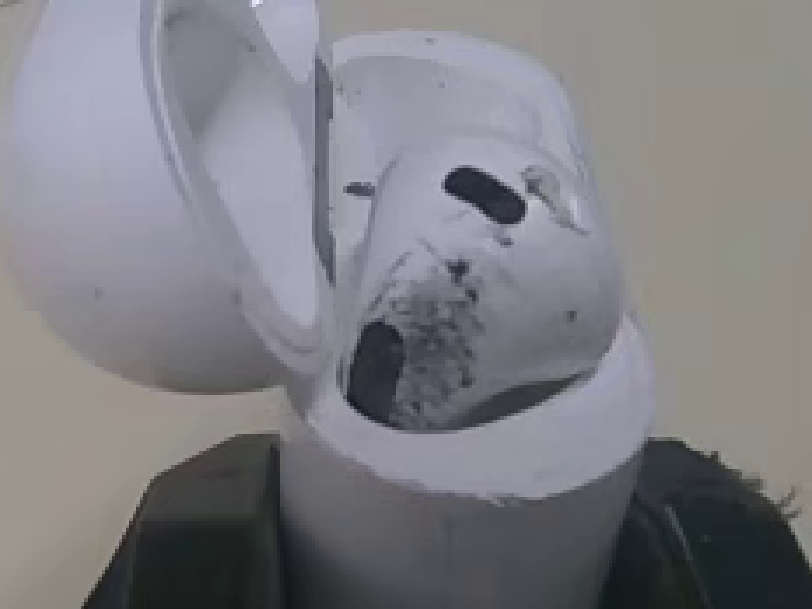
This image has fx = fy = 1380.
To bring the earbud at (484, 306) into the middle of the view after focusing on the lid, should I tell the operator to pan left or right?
right
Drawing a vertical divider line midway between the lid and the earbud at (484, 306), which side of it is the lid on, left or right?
left
